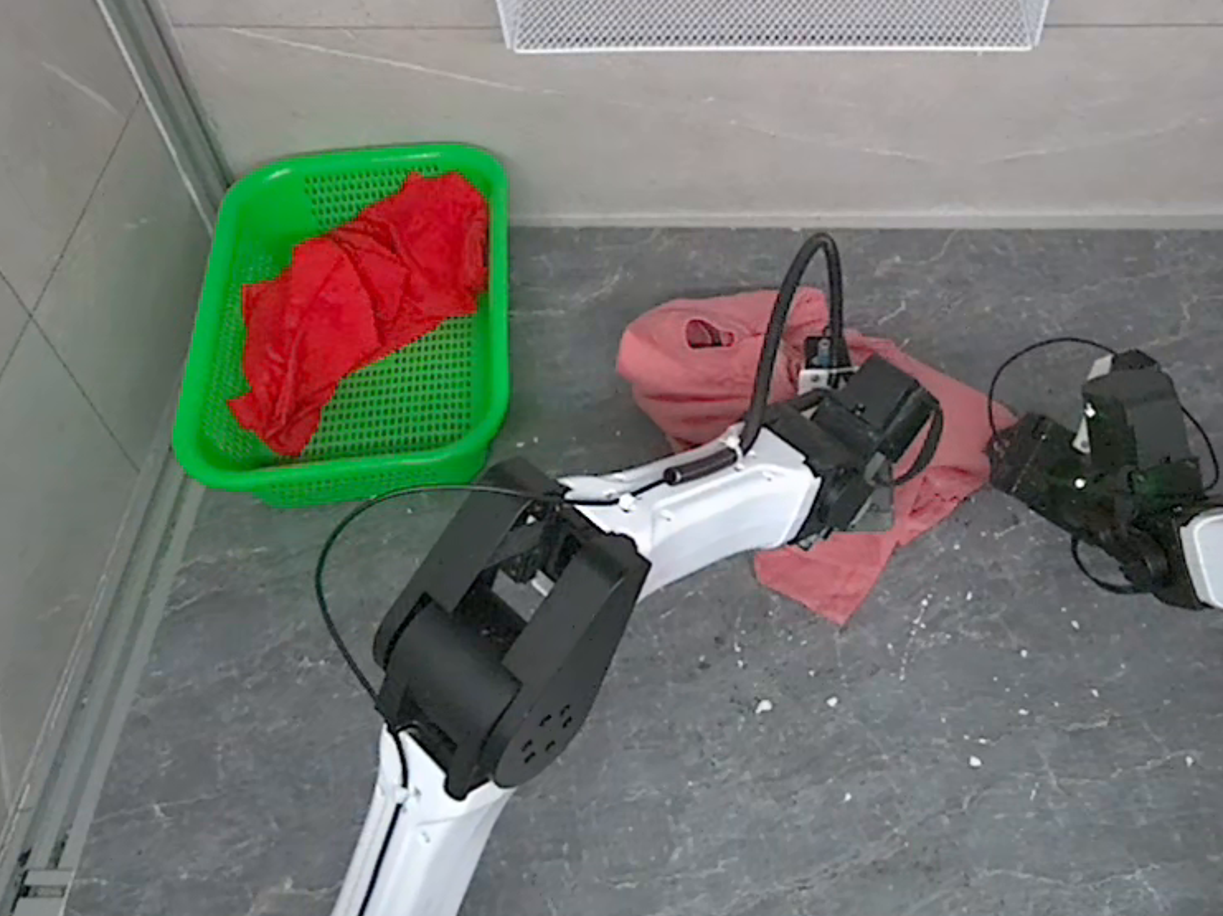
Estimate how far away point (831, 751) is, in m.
0.89
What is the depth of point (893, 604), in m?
0.97
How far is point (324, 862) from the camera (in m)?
0.84
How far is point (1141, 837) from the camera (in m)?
0.85
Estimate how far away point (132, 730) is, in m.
0.90
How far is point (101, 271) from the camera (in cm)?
102.9
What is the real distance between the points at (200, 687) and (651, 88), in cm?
63.8
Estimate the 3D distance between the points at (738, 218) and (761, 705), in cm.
52.4
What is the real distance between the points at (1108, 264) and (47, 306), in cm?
95.0
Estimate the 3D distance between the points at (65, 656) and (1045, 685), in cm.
79.5
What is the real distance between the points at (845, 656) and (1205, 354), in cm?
46.6
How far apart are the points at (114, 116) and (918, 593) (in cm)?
80.9
